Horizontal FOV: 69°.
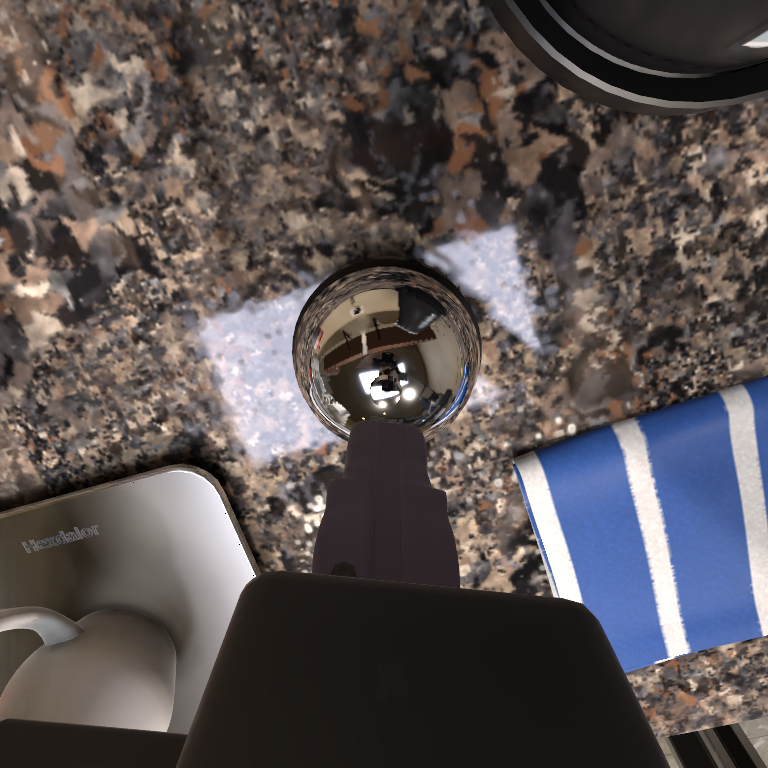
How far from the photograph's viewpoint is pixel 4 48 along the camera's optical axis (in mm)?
221

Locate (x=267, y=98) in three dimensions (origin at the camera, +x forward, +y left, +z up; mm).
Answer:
(225, 47, 116)

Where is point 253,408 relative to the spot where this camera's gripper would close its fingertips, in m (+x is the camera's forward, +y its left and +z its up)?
(0.102, 0.064, 0.007)

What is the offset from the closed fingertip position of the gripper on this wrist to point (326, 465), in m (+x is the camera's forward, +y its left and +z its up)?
(0.112, 0.029, -0.022)

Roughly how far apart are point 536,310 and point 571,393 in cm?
4.5

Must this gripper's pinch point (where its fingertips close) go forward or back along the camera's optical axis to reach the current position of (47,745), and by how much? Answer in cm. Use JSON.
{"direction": "back", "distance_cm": 11.4}

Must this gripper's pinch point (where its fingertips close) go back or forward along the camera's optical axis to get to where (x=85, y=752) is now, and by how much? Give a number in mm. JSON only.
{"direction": "back", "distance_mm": 114}

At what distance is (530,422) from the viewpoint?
0.886ft

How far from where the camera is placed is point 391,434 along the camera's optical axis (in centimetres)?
15.6

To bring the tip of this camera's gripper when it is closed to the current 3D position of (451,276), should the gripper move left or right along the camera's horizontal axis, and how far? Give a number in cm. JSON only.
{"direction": "right", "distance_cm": 3.0}

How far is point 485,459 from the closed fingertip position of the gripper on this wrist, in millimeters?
122

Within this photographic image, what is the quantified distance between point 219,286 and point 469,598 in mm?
228

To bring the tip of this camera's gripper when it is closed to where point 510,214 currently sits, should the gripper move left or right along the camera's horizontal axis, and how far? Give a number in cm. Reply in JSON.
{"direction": "right", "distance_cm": 5.4}

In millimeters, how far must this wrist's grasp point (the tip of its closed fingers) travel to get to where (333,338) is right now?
61

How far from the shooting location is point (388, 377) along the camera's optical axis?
7.89 inches

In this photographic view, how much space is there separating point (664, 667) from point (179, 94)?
1.256ft

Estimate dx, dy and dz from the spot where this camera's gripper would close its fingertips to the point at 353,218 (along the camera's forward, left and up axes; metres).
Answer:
(0.073, 0.014, 0.091)

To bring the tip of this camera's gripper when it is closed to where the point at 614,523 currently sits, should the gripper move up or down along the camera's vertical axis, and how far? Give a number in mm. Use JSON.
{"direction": "down", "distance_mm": 52}

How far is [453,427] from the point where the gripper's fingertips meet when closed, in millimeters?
109

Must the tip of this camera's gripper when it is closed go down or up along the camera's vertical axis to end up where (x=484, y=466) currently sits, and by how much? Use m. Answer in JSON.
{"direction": "down", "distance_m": 0.022}
